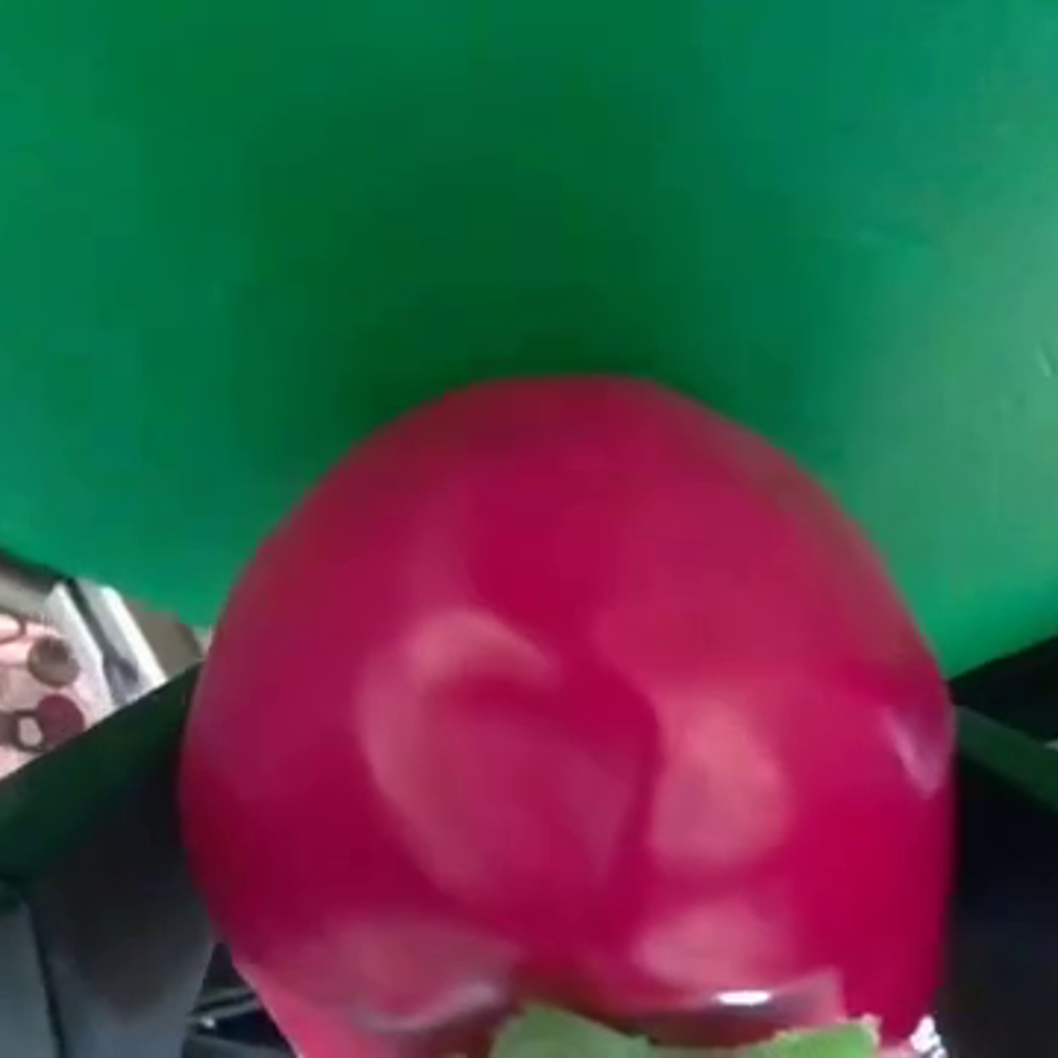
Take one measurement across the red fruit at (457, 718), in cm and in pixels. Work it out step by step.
Real size ~ 6.2 cm
Edges: (189, 718), (953, 718)
Apparent size = 953 - 189 = 764 px
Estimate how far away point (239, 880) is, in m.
0.07
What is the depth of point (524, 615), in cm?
6.6
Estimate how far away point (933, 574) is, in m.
0.12
